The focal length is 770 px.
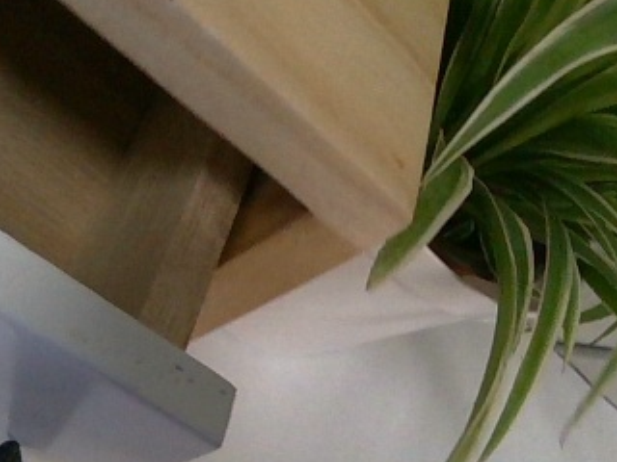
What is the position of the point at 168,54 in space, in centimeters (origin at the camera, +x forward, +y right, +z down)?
(9.7, -1.8, -2.2)

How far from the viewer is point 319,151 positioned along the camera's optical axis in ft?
0.34

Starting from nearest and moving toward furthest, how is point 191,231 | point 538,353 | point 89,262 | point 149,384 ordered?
point 149,384 < point 191,231 < point 89,262 < point 538,353

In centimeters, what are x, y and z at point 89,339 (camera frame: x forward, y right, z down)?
(8.6, -2.5, 1.2)

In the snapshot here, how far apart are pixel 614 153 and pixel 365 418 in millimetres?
227

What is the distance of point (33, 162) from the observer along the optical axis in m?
0.17

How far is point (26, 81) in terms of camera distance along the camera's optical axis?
172 mm

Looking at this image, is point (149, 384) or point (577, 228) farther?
point (577, 228)

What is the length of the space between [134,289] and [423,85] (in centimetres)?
5.7

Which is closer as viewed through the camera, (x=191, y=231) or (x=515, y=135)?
(x=191, y=231)

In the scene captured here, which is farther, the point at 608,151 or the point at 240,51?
the point at 608,151

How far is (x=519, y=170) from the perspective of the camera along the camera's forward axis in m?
0.29

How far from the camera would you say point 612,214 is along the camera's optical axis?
0.27 metres

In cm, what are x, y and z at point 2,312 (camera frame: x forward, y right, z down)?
(8.0, -3.3, 0.9)

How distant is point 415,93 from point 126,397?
0.07 metres

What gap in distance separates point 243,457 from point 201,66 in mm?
273

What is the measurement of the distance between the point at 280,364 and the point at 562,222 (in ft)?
0.54

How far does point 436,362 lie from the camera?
18.80 inches

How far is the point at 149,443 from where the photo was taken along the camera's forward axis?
0.323 ft

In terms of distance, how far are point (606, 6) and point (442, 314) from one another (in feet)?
0.54

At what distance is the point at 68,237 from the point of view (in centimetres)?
16.3

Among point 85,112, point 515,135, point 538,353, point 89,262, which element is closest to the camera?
point 89,262

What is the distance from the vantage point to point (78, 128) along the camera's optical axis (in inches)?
6.98
